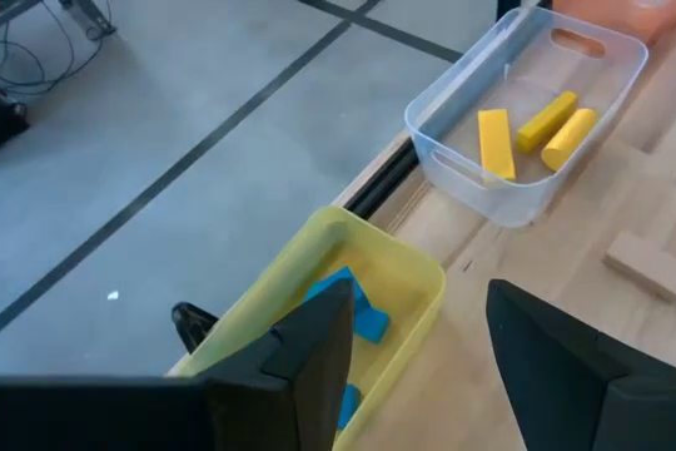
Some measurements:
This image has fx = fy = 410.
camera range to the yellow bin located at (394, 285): 36.5cm
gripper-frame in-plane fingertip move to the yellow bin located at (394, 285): 0.7cm left, then 11.6cm down
